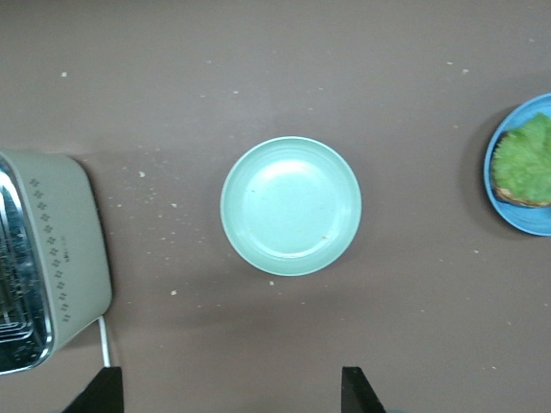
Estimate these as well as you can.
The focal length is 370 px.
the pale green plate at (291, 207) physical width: 8.0 inches.
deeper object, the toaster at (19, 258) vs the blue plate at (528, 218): The blue plate.
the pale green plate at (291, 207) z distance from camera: 21.5 inches.
